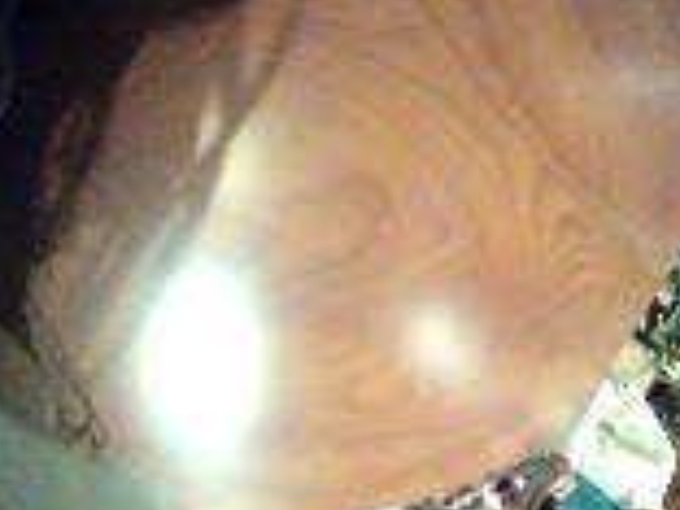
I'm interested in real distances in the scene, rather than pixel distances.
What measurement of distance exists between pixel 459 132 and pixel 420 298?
0.08 m

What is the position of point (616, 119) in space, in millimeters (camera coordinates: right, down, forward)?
(151, -84, 133)

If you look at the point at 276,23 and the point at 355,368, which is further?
the point at 355,368

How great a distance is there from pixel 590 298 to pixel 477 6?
0.803ft

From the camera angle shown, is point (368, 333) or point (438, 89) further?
point (368, 333)

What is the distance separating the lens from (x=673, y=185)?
0.617ft

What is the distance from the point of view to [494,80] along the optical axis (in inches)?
4.28

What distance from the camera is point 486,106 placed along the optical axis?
4.49 inches

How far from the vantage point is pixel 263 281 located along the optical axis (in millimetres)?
125

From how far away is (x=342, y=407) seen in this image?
0.17m

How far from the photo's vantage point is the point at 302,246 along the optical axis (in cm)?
12.4

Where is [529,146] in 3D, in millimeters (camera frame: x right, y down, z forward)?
(82, -52, 128)

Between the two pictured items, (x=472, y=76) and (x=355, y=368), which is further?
(x=355, y=368)

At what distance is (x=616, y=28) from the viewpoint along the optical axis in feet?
0.34

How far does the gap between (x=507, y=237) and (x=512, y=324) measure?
7.3 cm

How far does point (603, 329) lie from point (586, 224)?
18.2 cm

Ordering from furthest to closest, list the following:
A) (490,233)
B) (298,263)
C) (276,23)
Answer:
1. (490,233)
2. (298,263)
3. (276,23)

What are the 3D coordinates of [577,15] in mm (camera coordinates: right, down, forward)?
(91, -112, 98)

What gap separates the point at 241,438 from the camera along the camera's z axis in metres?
0.16

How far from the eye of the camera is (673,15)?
0.10 metres

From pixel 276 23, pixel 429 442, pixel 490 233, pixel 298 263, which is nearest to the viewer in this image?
pixel 276 23

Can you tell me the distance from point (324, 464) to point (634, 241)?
301 mm
